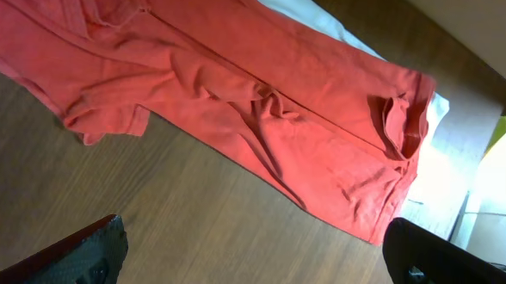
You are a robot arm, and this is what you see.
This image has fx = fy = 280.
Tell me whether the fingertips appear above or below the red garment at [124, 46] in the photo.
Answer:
The fingertips appear below the red garment at [124, 46] in the photo.
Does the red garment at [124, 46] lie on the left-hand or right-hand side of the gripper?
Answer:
To bring the tool in line with the red garment, nudge it left.
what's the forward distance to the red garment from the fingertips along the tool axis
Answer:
Ignoring sideways offset, the red garment is ahead of the fingertips along the tool axis by 0.21 meters.
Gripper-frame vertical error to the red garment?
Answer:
The up/down move of the end effector in its own frame that lines it up with the red garment is 0.03 meters up.
